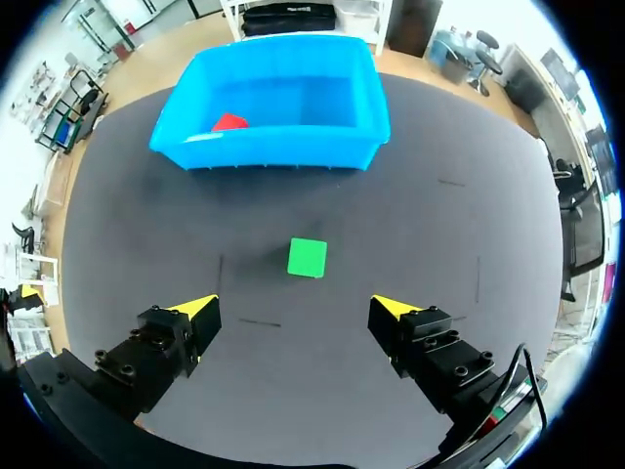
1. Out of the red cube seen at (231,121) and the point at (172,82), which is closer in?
Out of the red cube seen at (231,121) and the point at (172,82), closest to the camera is the red cube seen at (231,121).
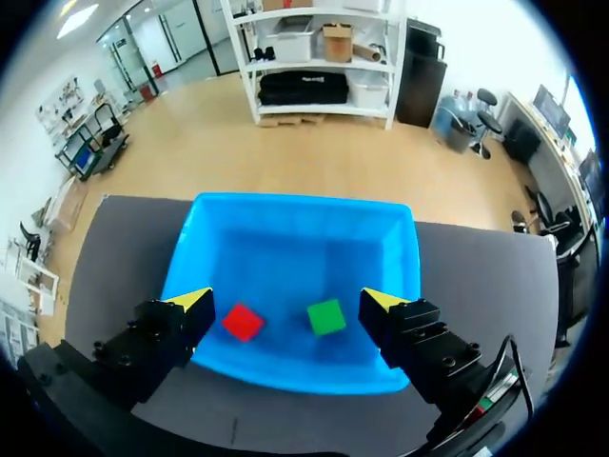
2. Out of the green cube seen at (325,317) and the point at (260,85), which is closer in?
Out of the green cube seen at (325,317) and the point at (260,85), closest to the camera is the green cube seen at (325,317).
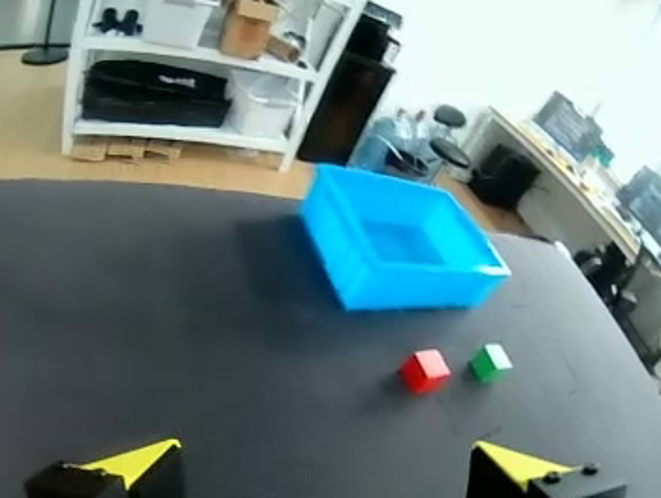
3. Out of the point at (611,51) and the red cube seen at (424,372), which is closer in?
Out of the point at (611,51) and the red cube seen at (424,372), closest to the camera is the red cube seen at (424,372).
